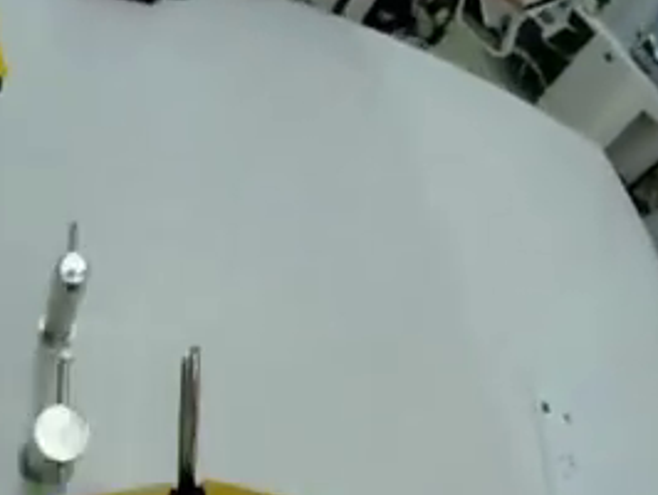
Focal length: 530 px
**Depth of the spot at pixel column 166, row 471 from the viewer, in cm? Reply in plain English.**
Measured from the camera, the spot at pixel column 166, row 471 is 22.1 cm away.

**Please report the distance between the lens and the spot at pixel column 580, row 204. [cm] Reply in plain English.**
Relative to the camera, the spot at pixel column 580, row 204 sits at a depth of 70.8 cm.

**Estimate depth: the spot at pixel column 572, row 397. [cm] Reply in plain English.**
Relative to the camera, the spot at pixel column 572, row 397 sits at a depth of 44.2 cm.

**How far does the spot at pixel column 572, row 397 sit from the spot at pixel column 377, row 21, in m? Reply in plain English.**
The direct distance between the spot at pixel column 377, row 21 and the spot at pixel column 572, row 397 works out to 2.133 m.

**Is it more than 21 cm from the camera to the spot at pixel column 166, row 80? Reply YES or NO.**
YES.

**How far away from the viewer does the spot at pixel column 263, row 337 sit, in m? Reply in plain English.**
The depth of the spot at pixel column 263, row 337 is 0.293 m.

